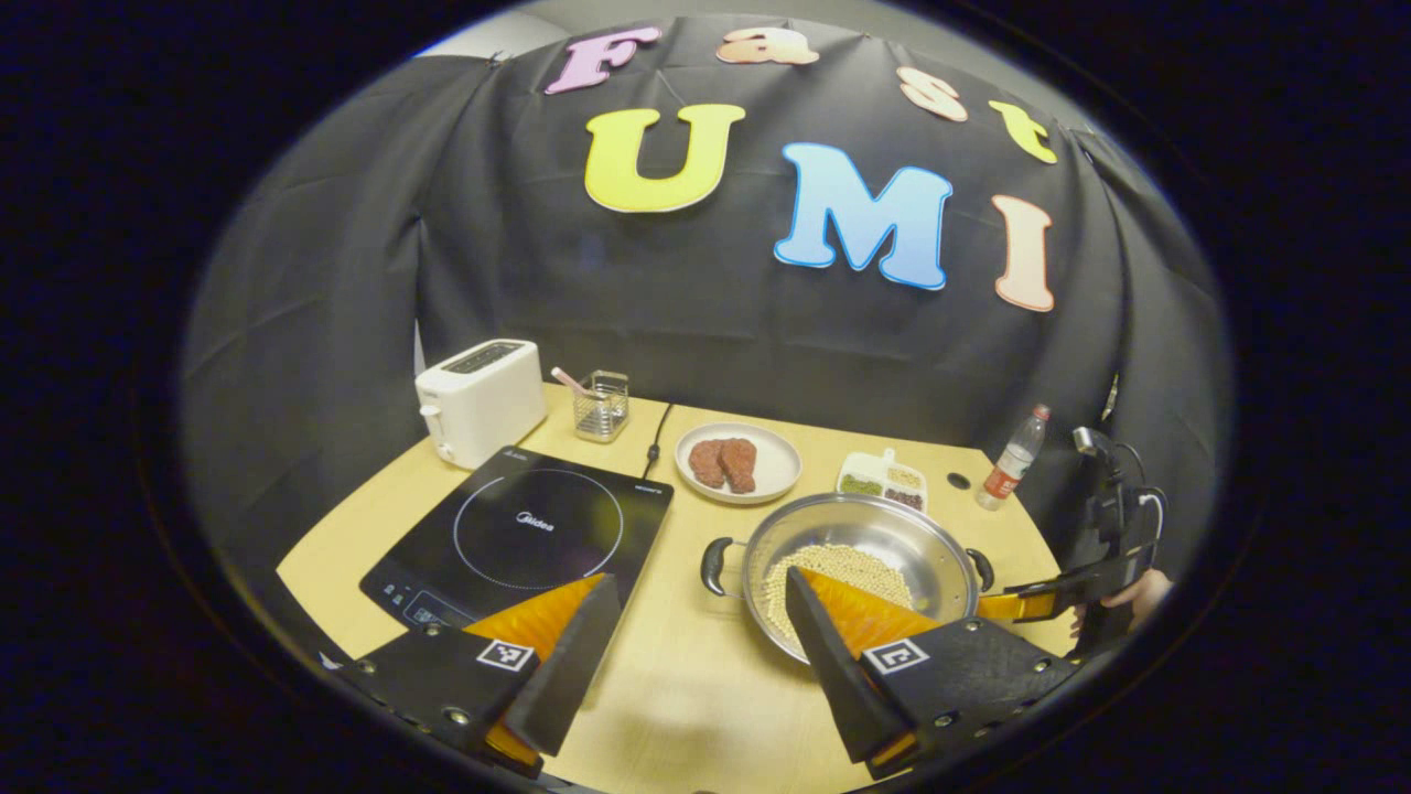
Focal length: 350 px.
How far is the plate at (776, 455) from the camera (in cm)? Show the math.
Real span ≈ 22.7 cm
Edges: (676, 463), (800, 463)
Span in the image = 800 − 676 = 124 px
Depth = focal length × real span ÷ span in the image = 350 × 22.7 ÷ 124 = 64.1 cm
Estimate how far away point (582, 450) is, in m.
0.628
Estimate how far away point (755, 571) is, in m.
0.353
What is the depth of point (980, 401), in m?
0.725
